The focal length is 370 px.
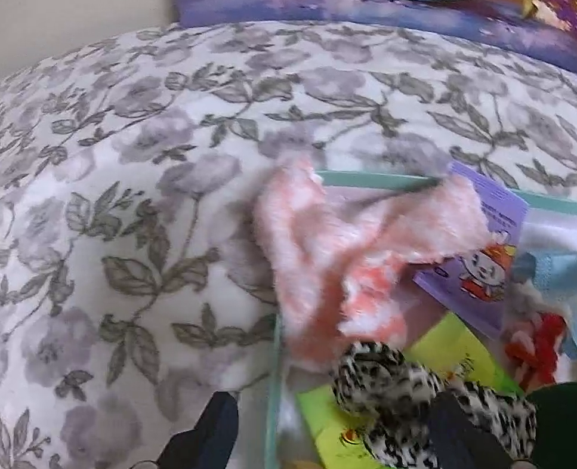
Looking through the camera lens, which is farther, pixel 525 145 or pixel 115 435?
pixel 525 145

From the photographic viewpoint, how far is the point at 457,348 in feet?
0.544

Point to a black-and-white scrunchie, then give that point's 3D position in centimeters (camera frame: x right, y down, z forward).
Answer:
(392,402), at (4.0, 6.4, 12.6)

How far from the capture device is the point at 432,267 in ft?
0.613

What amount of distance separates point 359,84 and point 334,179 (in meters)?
0.140

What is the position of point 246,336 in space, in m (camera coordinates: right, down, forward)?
(-0.026, 0.059, 0.210)

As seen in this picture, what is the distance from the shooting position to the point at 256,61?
374mm

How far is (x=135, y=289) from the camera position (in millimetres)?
236

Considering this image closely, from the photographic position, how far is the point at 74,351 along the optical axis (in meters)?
0.216

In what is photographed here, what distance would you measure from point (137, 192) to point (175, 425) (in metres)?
0.185

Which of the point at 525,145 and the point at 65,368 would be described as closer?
the point at 65,368

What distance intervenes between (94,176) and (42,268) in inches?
3.76

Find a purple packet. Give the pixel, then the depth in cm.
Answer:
[488, 253], 18.5 cm

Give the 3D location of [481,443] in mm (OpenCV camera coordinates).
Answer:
(49, 51, 72)

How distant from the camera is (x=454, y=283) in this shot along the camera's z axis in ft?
0.598

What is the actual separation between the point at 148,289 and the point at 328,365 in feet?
0.436

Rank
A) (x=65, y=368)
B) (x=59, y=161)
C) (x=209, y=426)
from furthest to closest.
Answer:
1. (x=59, y=161)
2. (x=65, y=368)
3. (x=209, y=426)

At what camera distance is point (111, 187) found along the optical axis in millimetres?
293

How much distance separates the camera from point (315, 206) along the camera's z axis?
19.6 centimetres

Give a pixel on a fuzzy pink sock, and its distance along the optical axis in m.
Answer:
(333, 265), 0.164 m
